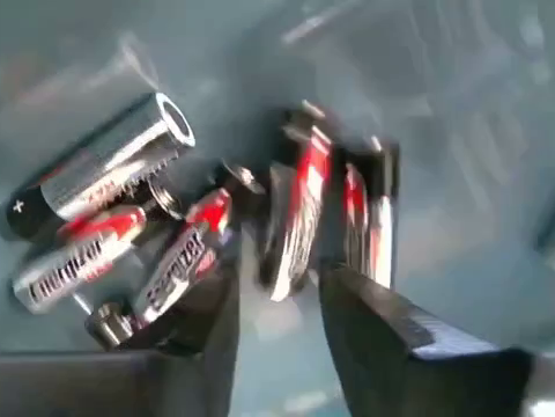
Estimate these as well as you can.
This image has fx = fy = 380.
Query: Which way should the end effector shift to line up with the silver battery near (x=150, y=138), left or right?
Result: left
